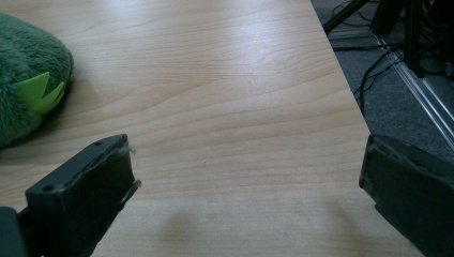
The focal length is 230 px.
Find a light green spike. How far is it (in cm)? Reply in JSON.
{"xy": [38, 91], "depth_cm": 13.7}
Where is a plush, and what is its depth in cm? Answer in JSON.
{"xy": [25, 69], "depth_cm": 13.3}
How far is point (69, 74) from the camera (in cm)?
16.6
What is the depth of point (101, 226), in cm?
6.9
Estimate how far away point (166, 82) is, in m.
0.169
